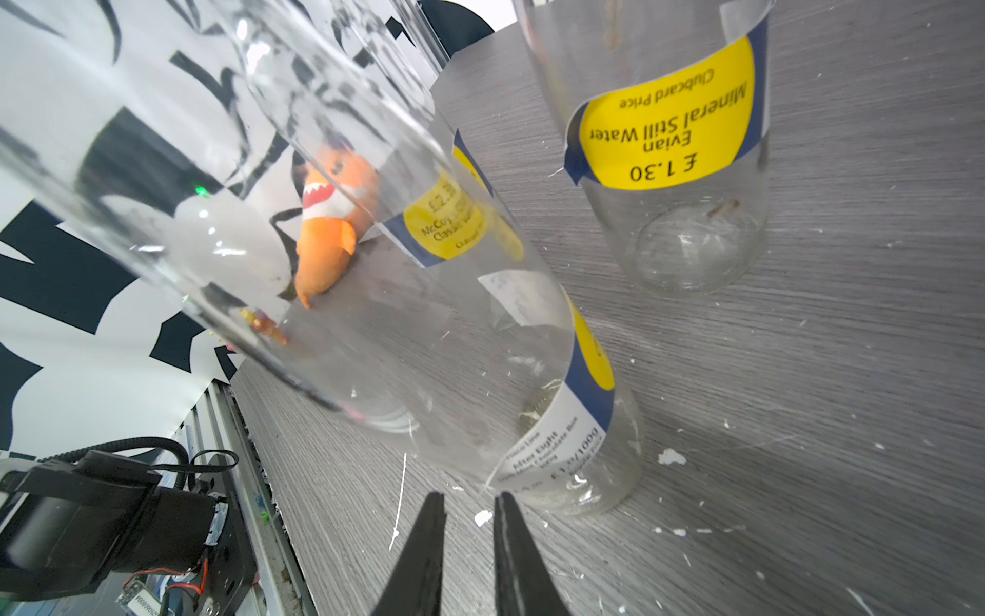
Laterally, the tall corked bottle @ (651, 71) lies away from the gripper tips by 49 mm to the right.
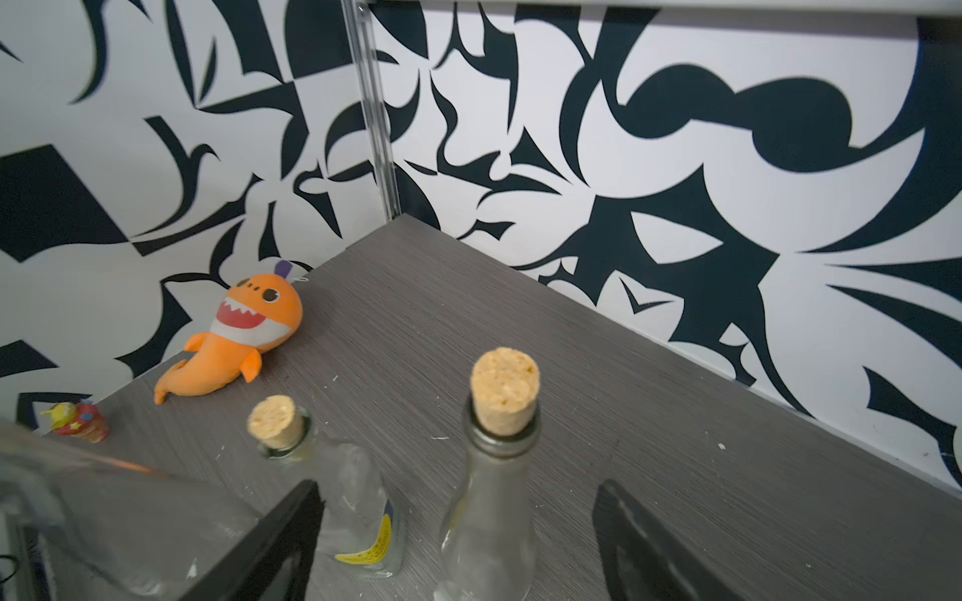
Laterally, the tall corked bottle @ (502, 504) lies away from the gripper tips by 14 mm to the right.
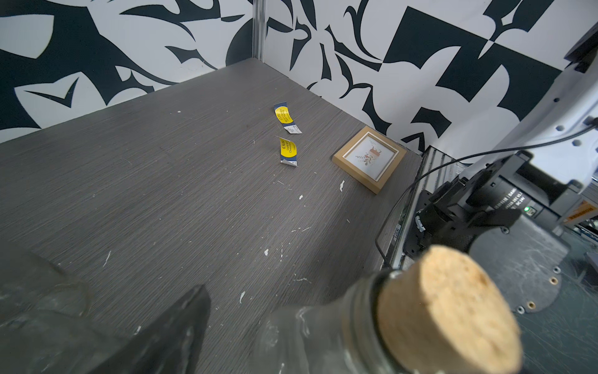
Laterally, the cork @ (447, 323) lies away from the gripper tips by 49 mm to the right.
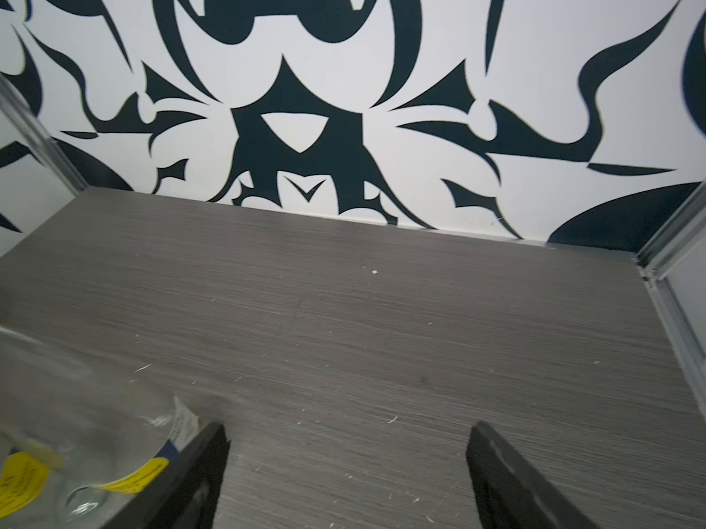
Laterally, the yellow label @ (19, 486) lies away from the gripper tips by 268 mm to the left.
